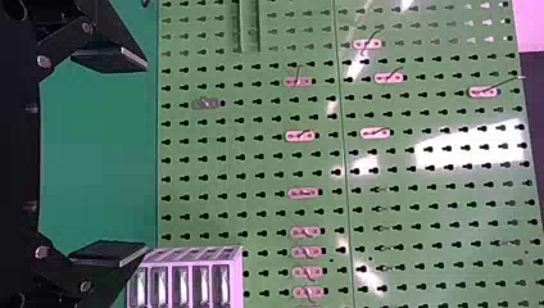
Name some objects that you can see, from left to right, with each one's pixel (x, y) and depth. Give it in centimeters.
1. pink pegboard hook: [289, 81], 75.9 cm
2. pink pegboard hook: [297, 193], 72.6 cm
3. pink pegboard hook: [297, 231], 71.6 cm
4. pink pegboard hook: [297, 252], 71.1 cm
5. pink pegboard hook: [303, 135], 73.8 cm
6. pink pegboard hook: [311, 272], 70.4 cm
7. pink pegboard hook: [311, 293], 70.0 cm
8. green perforated pegboard: [345, 146], 73.7 cm
9. pink pegboard hook: [368, 132], 74.0 cm
10. pink pegboard hook: [375, 44], 76.6 cm
11. pink pegboard hook: [391, 77], 75.5 cm
12. pink pegboard hook: [475, 93], 74.5 cm

